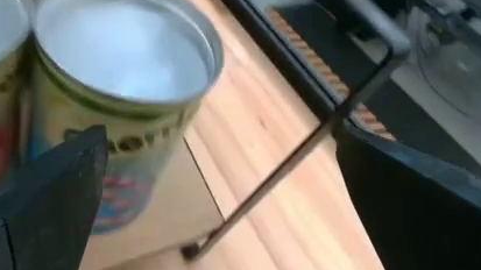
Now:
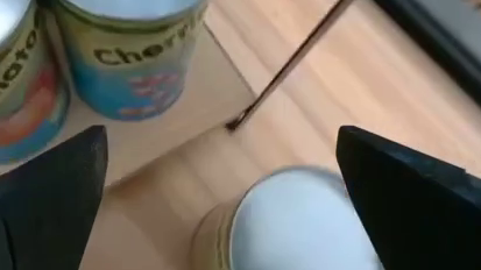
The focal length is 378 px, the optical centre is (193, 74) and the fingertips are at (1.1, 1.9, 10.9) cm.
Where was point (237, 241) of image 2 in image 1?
out of view
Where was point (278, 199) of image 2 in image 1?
out of view
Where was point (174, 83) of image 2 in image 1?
[139, 193]
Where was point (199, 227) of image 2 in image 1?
out of view
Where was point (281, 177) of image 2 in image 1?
out of view
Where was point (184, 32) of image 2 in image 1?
[168, 130]
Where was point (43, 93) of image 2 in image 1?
out of view
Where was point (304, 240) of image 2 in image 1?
out of view
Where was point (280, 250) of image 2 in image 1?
out of view
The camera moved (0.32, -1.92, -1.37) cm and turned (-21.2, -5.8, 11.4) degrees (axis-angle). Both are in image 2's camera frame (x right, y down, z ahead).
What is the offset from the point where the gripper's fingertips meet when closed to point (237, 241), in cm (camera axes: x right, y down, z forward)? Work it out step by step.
In image 1: out of view, so can't triangulate
Depth by eye ≈ 14.7 cm
Right of the camera = (x − centre x) × depth / focal length = (237 − 193) × 14.7 / 378 = 1.7 cm
Down from the camera = (y − centre y) × depth / focal length = (241 − 74) × 14.7 / 378 = 6.5 cm
From the fingertips = (right, down, depth) − fingertips = (1.7, 6.5, 14.7) − (1.1, 1.9, 10.9) = (0.6, 4.6, 3.8) cm
Between the fingers? no
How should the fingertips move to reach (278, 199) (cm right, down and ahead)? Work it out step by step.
In image 1: out of view, so can't triangulate
Depth by eye ≈ 15.9 cm
Right of the camera = (x − centre x) × depth / focal length = (278 − 193) × 15.9 / 378 = 3.6 cm
Down from the camera = (y − centre y) × depth / focal length = (199 − 74) × 15.9 / 378 = 5.3 cm
From the fingertips = (right, down, depth) − fingertips = (3.6, 5.3, 15.9) − (1.1, 1.9, 10.9) = (2.5, 3.4, 5.0) cm
Between the fingers? no
